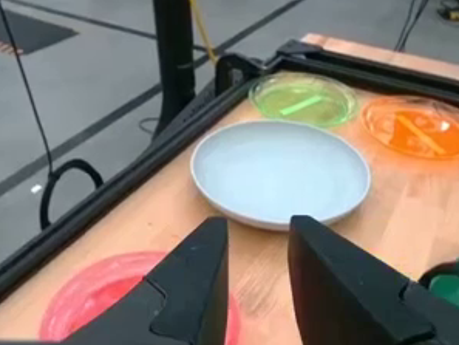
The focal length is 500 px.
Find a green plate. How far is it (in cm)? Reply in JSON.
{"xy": [299, 98], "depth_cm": 72.9}
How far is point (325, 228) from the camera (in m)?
0.099
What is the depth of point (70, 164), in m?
1.554
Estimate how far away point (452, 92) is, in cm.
73.7
